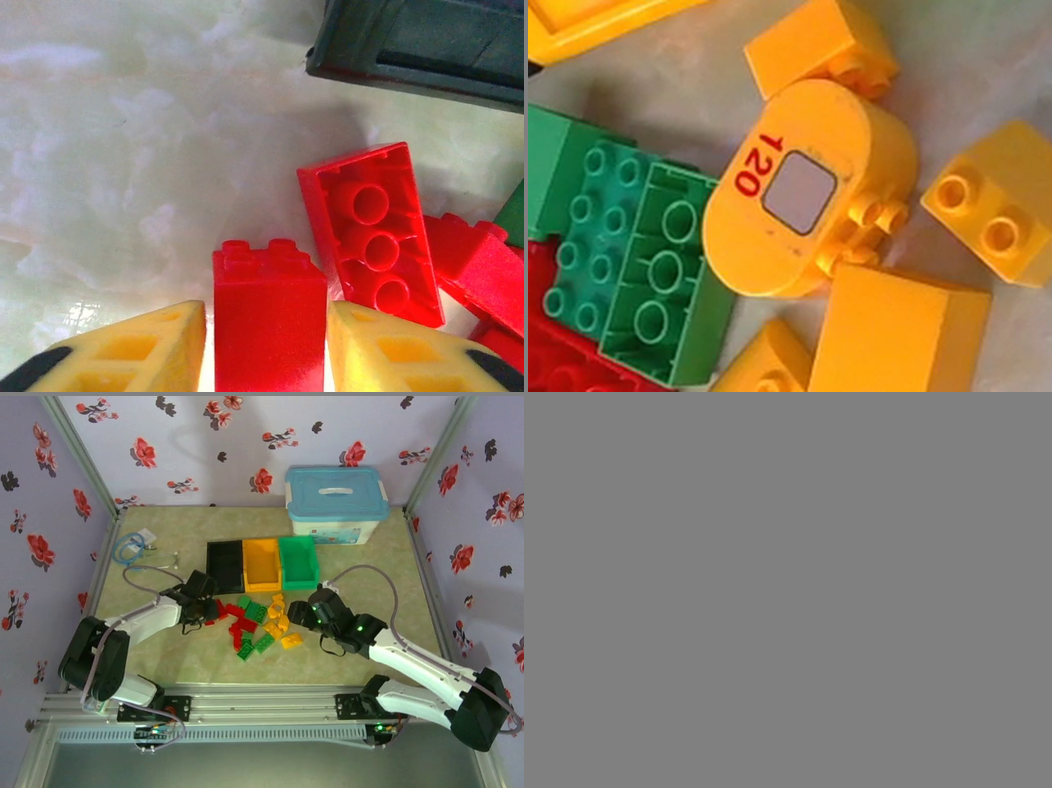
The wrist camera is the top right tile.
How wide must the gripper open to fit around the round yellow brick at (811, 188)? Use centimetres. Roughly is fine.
5cm

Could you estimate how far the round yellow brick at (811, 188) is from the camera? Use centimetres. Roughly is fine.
22cm

